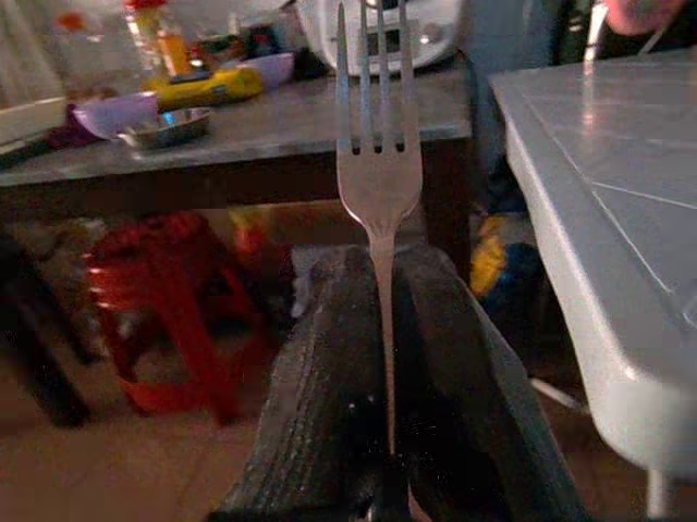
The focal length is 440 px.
Seen from the camera, the fork located at <377, 163> lies at a depth of 11 centimetres.
From the viewpoint, the surface at <148, 266> is farther than the surface at <639, 179> by approximately 61 centimetres.
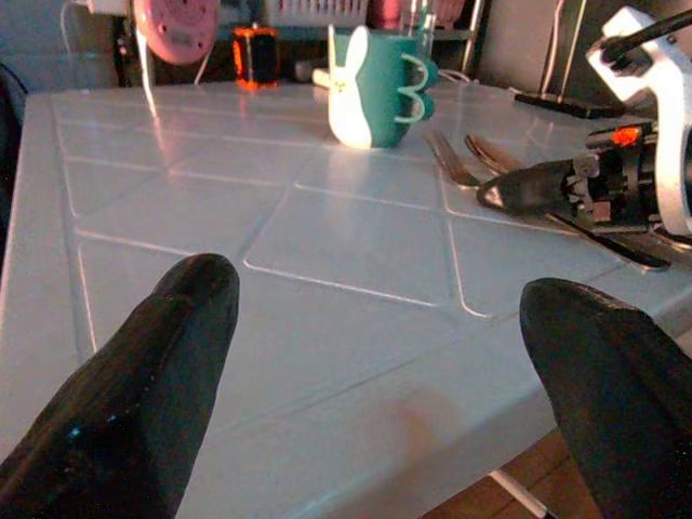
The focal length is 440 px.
Seen from the camera, the mug located at <377, 88> lies at a depth of 37 centimetres.
From the viewpoint, the surface at <16, 93> is farther than the surface at <202, 239> by approximately 52 centimetres.
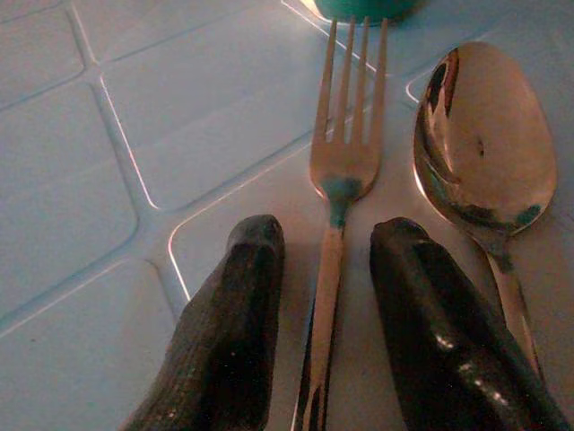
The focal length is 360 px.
Seen from the camera, the spoon located at <481, 145> lies at a depth of 11 centimetres.
From the viewpoint, the fork located at <339, 170> is farther than the surface at <267, 365> by approximately 5 centimetres.
